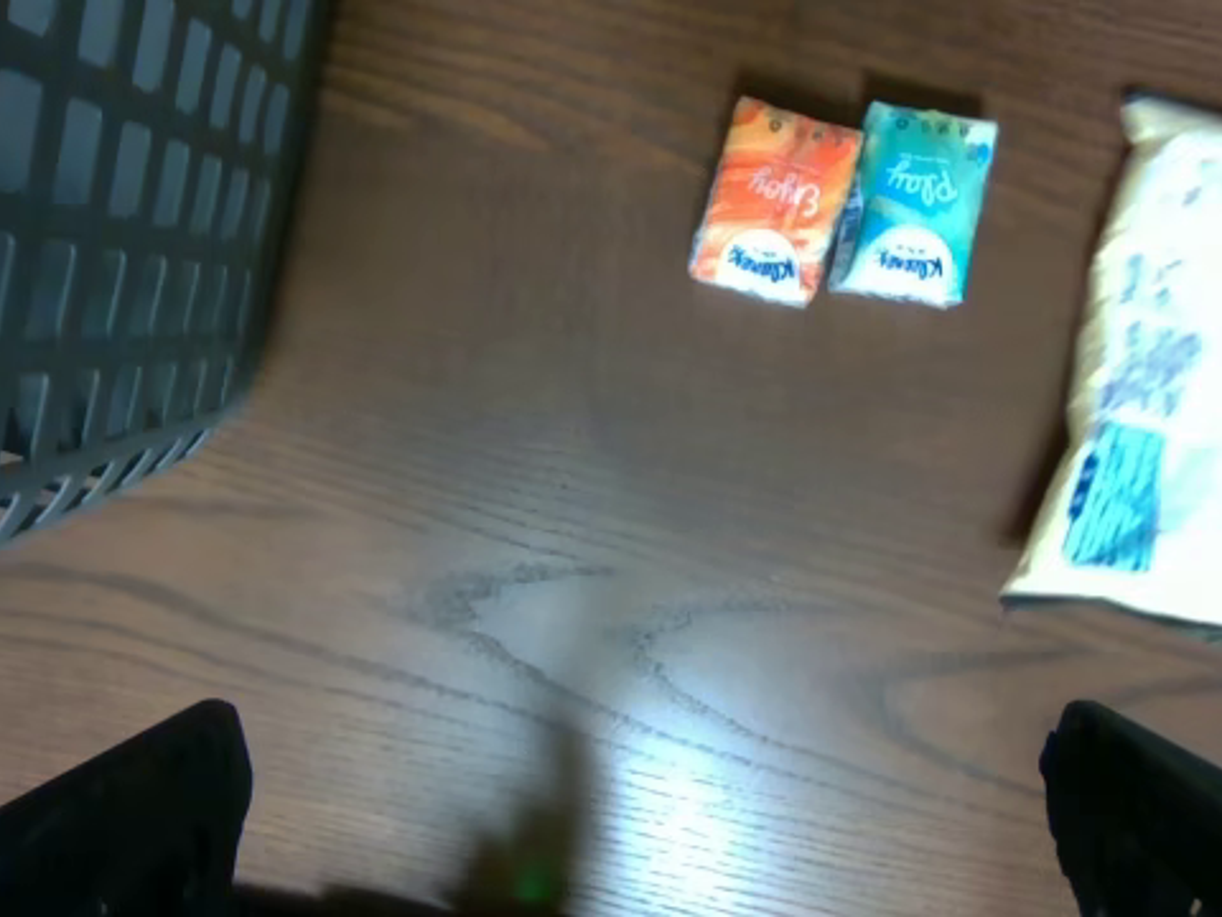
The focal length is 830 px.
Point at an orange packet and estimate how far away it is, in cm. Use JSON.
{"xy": [787, 166], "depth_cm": 33.0}
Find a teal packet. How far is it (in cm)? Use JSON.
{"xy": [912, 212], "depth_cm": 32.5}
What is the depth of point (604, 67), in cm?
35.8
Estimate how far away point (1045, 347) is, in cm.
36.4
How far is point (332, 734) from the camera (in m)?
0.406
